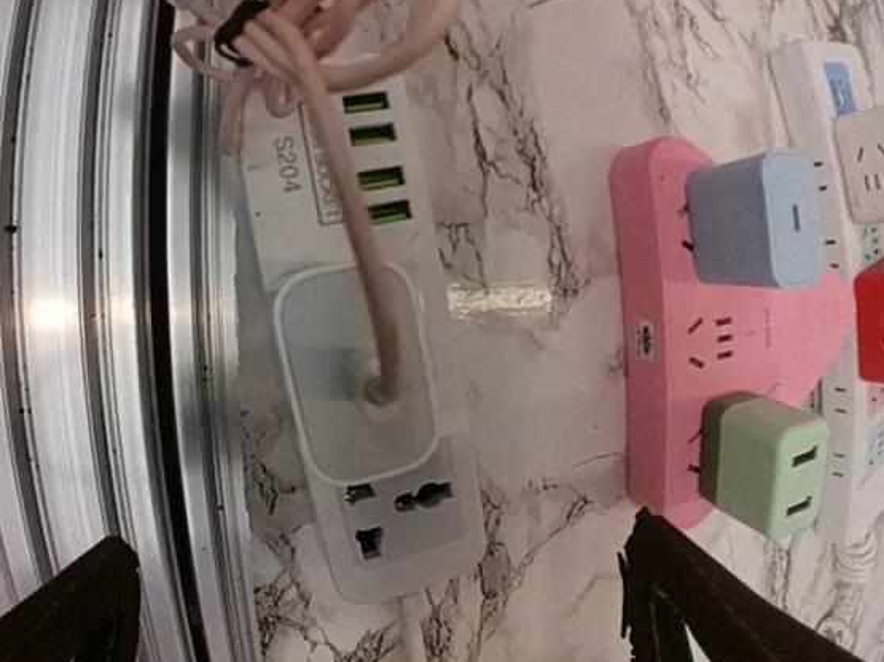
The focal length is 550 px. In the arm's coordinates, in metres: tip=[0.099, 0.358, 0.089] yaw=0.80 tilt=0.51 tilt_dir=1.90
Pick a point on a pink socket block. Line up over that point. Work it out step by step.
Pink socket block: pixel (704, 342)
Spot straight below the gripper: (326, 489)
Gap right in the picture ≈ 0.138 m
Gap up in the picture ≈ 0.033 m
Picture right, in the arm's axes = (cos(yaw), sin(yaw)) = (cos(0.80), sin(0.80)) = (0.697, 0.717)
Picture up, in the arm's axes = (-sin(yaw), cos(yaw)) = (-0.717, 0.697)
Move = gap right × picture right + gap up × picture up = 0.138 × (0.697, 0.717) + 0.033 × (-0.717, 0.697) = (0.073, 0.122) m
New position = tip + move = (0.099, 0.358) + (0.073, 0.122) = (0.172, 0.480) m
Length of the move = √(0.073² + 0.122²) = 0.142 m
Lined up before moving (within 0.02 m)? 0.142 ≥ 0.02, so no
